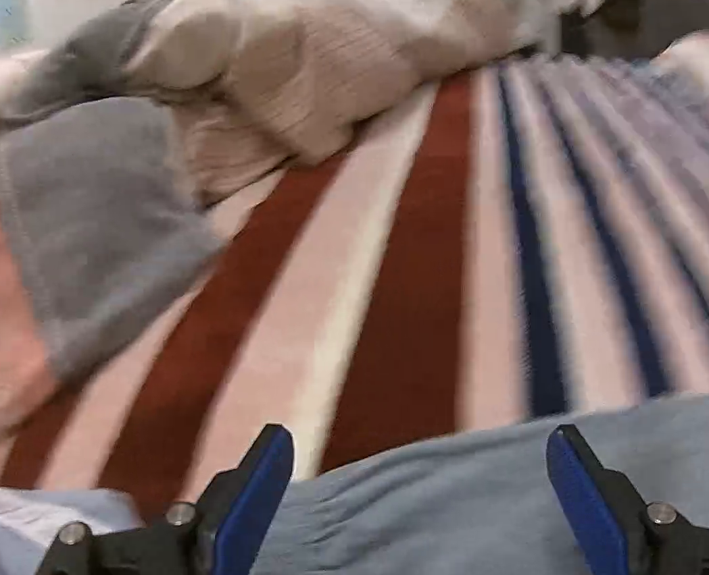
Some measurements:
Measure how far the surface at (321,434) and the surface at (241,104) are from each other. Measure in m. 0.379m
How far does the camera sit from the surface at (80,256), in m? 0.279m
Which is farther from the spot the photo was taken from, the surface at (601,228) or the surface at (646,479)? the surface at (601,228)
